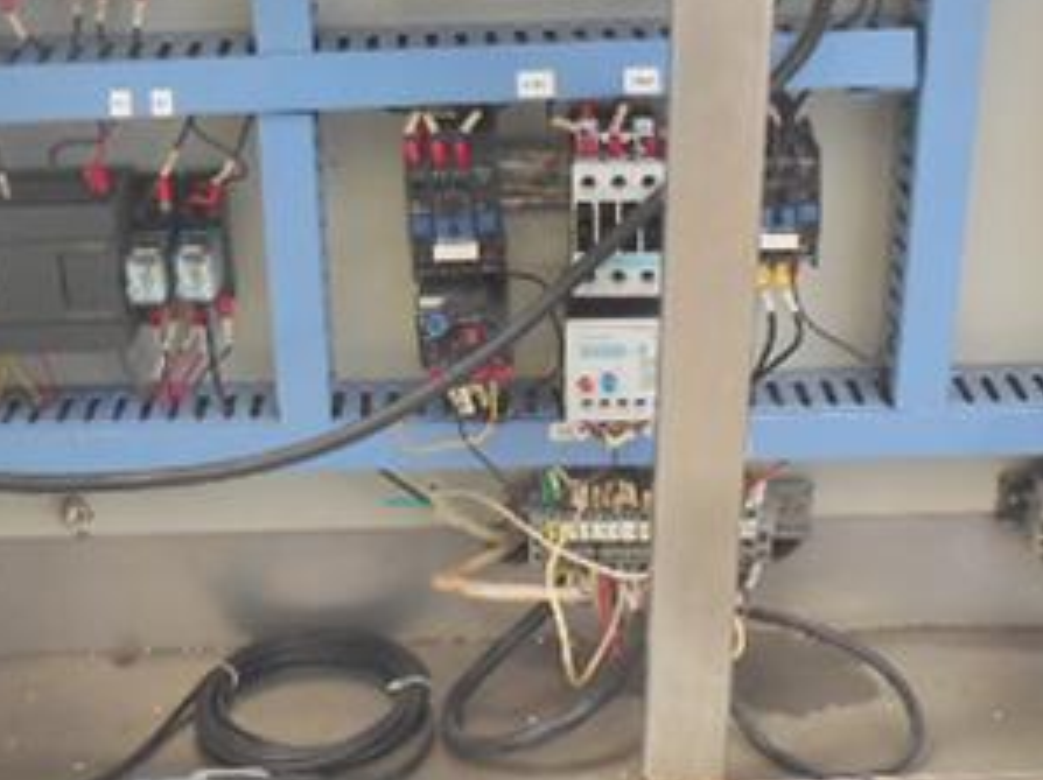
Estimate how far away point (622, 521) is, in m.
0.849
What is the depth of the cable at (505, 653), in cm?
87.2
